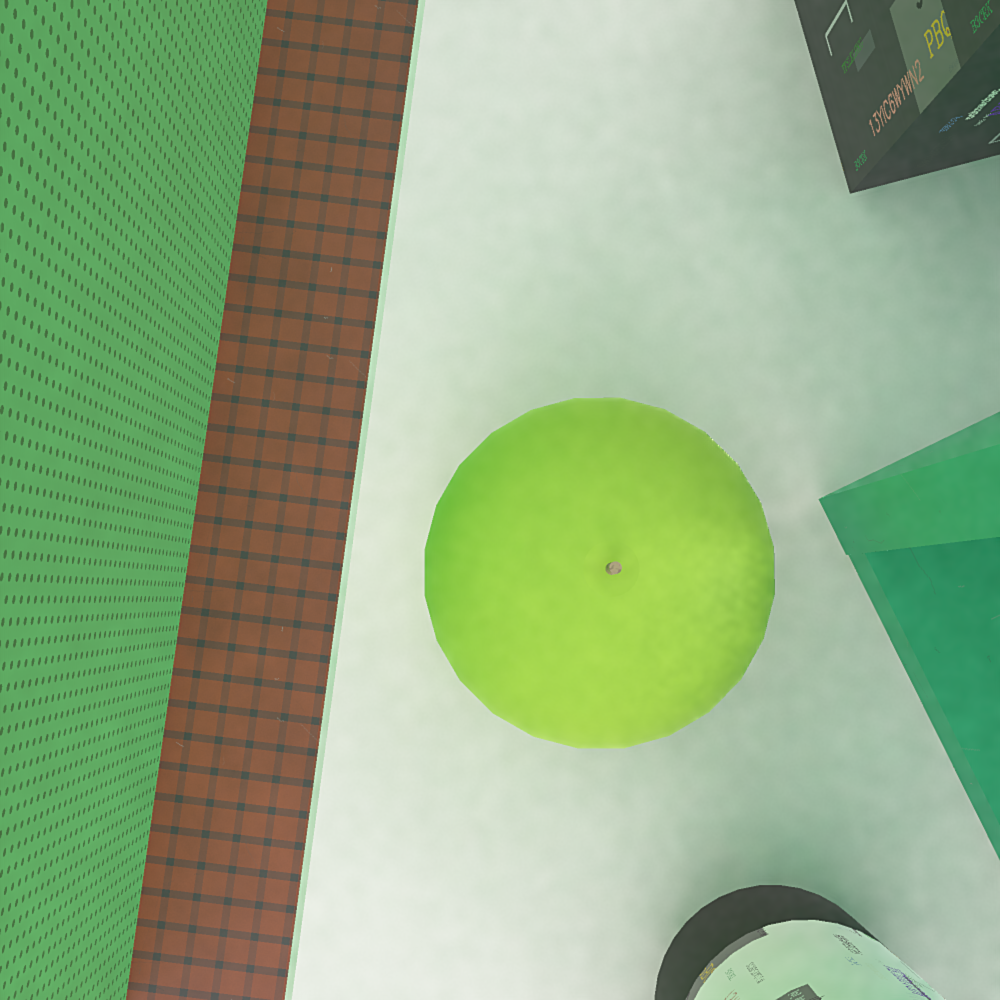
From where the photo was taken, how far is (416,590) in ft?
1.197

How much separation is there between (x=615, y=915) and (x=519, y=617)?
107 mm

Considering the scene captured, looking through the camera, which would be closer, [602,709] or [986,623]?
[602,709]

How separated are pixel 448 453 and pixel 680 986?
14.2cm

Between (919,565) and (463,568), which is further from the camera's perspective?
(919,565)

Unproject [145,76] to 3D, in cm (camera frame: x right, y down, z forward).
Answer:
(-21.5, -25.6, 85.7)

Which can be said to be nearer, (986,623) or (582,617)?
(582,617)

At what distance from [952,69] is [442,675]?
0.611 feet

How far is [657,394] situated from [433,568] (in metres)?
0.089

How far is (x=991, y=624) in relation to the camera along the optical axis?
1.145 ft

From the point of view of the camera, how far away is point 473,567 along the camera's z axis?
0.301m

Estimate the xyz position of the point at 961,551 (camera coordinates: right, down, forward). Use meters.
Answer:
(0.114, 0.013, 0.350)

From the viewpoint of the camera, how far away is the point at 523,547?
295 mm

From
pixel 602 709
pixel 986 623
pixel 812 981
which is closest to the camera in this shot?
pixel 812 981

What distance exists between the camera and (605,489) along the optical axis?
11.60 inches

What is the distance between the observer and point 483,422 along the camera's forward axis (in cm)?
36.8

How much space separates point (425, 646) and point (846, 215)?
0.158m

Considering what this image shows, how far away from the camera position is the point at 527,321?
370 millimetres

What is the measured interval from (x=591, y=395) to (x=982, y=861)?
0.155 meters

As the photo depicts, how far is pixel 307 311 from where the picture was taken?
3.798 ft

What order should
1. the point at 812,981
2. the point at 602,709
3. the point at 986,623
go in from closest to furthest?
the point at 812,981 → the point at 602,709 → the point at 986,623

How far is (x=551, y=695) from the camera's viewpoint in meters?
0.300

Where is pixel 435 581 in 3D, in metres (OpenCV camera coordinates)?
(-0.014, 0.018, 0.312)
